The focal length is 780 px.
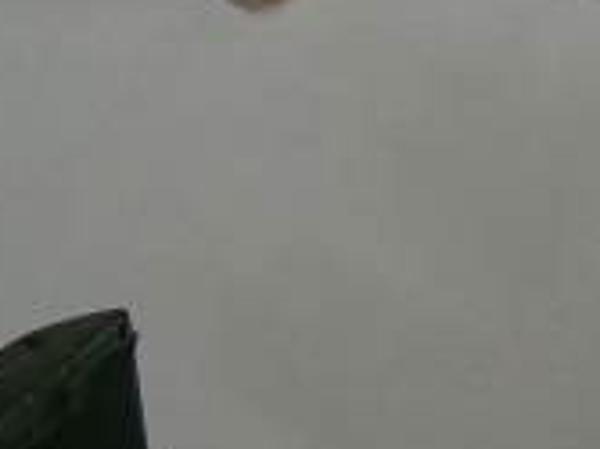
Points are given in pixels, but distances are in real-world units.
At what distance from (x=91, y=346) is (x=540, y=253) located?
0.139 metres

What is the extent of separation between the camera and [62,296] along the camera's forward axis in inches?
8.64

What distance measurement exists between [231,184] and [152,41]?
6.4 cm

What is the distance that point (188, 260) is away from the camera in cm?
21.6

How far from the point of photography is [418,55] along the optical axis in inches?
9.32

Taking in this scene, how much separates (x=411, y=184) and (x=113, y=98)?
97mm

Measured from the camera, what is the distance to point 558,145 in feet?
0.688

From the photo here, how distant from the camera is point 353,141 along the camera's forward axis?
22.5cm

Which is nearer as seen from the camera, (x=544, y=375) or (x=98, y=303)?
(x=544, y=375)

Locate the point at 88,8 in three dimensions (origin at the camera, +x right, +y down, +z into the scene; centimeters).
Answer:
(-6.6, -6.8, 27.6)

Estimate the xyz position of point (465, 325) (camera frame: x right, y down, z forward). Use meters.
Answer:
(0.041, 0.025, 0.189)

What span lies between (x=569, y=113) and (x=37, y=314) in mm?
153

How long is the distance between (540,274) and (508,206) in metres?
0.022

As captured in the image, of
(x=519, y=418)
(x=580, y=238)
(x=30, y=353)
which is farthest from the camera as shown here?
(x=580, y=238)

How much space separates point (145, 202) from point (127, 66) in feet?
0.172

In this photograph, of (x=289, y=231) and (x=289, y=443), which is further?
(x=289, y=231)

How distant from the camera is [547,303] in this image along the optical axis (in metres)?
0.186

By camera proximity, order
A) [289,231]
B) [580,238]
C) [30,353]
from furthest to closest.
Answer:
1. [289,231]
2. [580,238]
3. [30,353]

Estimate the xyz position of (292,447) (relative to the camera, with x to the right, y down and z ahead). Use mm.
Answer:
(-1, 52, 183)

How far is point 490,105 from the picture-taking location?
22.2 cm

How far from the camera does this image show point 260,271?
0.688 ft

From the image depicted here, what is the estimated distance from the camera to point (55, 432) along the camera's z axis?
0.246ft
